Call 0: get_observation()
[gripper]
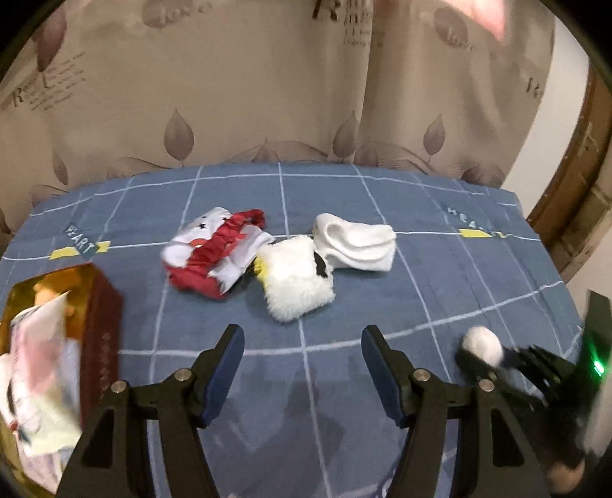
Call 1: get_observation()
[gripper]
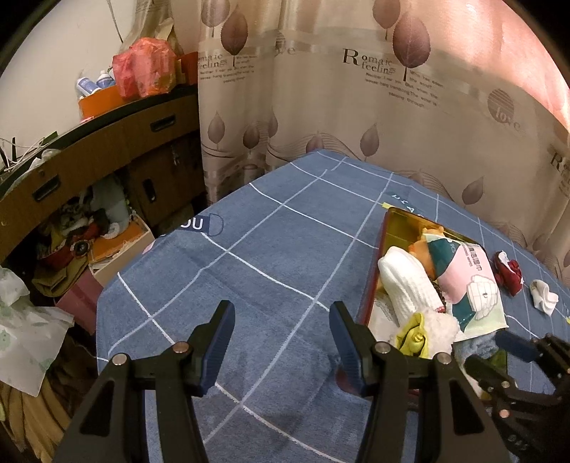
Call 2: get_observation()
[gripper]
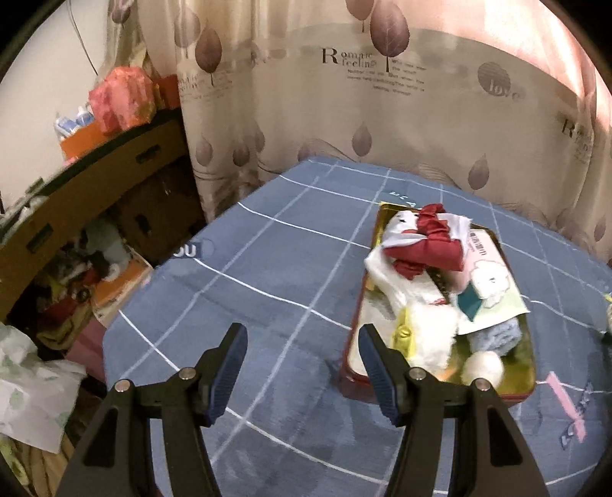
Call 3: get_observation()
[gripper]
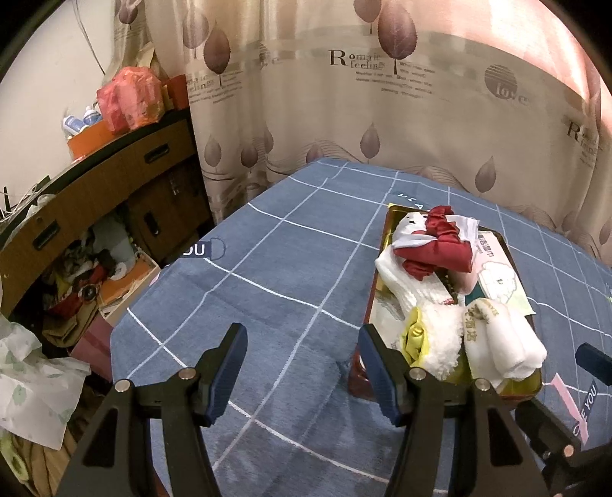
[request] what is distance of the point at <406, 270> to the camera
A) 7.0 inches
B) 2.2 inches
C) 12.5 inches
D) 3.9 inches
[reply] A) 7.0 inches
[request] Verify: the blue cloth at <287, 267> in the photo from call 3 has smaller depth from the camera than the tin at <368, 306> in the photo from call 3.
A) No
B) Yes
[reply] A) No
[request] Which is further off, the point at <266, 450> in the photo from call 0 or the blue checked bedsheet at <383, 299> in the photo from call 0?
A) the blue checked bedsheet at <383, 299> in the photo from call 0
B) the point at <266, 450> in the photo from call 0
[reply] A) the blue checked bedsheet at <383, 299> in the photo from call 0
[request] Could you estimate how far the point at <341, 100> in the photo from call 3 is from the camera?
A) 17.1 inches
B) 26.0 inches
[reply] A) 17.1 inches
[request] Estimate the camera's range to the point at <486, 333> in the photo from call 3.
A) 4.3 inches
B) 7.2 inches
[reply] A) 4.3 inches
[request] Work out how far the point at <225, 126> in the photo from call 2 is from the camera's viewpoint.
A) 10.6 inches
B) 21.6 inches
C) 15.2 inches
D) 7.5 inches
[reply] B) 21.6 inches
